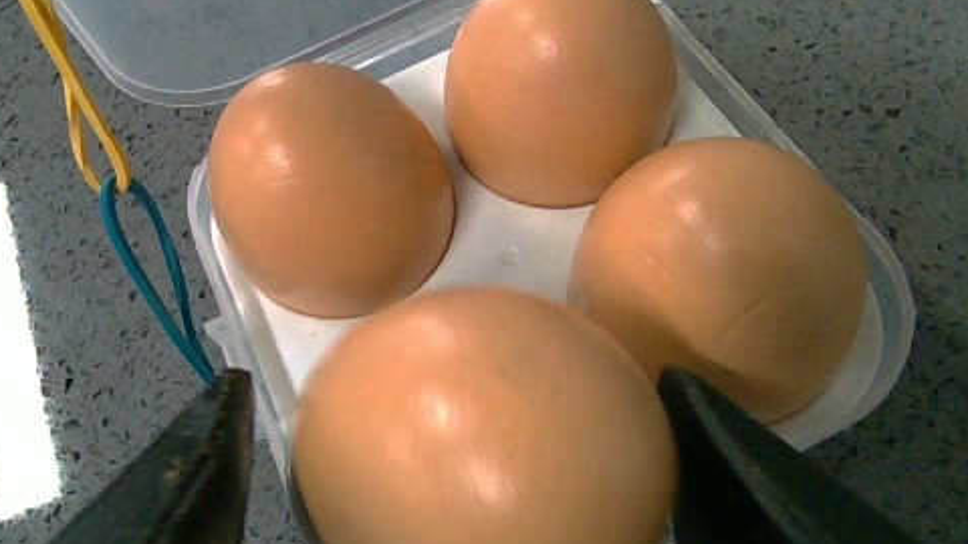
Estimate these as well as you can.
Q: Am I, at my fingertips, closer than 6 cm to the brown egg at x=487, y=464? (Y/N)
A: Y
